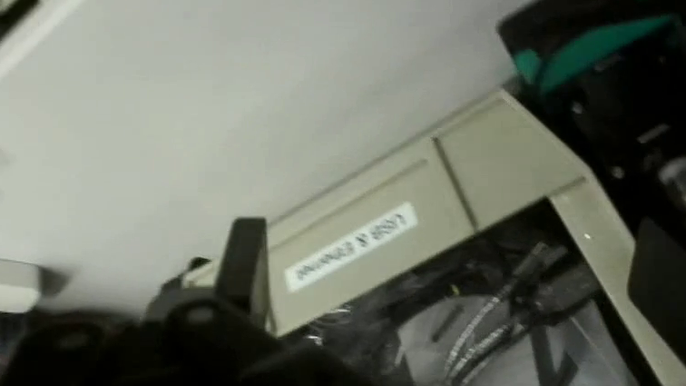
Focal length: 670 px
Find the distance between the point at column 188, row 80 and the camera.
11.3 inches
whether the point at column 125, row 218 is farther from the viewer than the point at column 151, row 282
no
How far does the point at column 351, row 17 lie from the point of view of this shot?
11.1 inches
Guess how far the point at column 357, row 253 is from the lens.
12.5 inches
